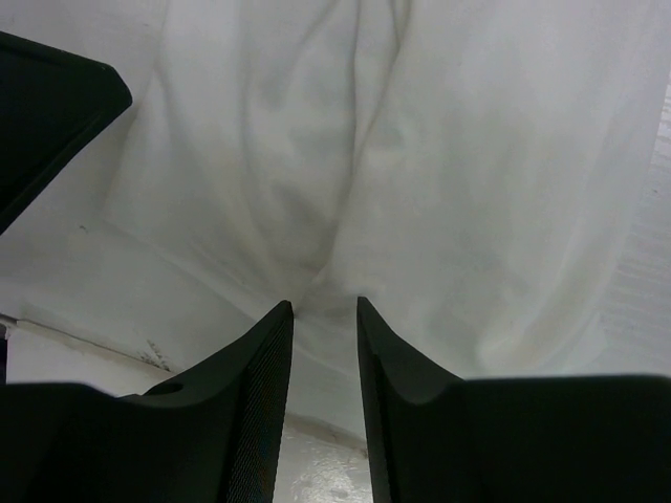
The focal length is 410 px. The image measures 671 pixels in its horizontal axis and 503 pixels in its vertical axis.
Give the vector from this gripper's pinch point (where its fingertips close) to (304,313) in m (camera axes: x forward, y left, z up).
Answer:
(0.016, 0.008, -0.004)

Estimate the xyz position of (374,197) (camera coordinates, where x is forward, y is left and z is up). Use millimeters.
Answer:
(144, -13, 20)

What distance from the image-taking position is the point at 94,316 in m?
0.184

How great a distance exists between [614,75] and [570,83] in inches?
0.53

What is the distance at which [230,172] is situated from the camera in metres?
0.158

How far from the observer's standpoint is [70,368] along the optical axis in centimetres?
18.7

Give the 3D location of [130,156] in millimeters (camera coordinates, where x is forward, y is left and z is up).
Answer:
(163, 82, 39)

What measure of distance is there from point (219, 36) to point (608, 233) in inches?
6.01

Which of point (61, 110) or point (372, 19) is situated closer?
point (61, 110)

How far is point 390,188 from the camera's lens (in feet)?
0.466

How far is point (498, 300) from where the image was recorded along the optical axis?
0.139m

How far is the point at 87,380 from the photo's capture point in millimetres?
188

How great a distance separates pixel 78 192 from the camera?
170mm

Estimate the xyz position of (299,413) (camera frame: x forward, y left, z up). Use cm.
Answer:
(17.8, 1.6, -6.8)

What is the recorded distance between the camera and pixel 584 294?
142 mm

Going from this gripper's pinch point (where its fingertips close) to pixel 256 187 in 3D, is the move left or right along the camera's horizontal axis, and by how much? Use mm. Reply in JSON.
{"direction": "left", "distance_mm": 26}

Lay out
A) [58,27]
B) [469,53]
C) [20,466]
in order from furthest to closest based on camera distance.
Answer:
[58,27], [469,53], [20,466]

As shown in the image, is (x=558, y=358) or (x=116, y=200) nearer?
(x=558, y=358)

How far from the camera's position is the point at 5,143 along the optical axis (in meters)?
0.099

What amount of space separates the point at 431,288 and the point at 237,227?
78mm

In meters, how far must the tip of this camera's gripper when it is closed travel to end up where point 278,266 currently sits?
0.028

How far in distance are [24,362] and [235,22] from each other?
0.177m

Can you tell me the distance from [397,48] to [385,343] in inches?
3.88

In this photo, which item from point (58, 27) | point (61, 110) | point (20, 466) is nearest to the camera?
point (20, 466)

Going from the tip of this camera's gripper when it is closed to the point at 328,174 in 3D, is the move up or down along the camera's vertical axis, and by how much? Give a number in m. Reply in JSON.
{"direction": "up", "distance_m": 0.049}

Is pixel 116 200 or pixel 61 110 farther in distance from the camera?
pixel 116 200

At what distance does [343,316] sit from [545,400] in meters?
0.128
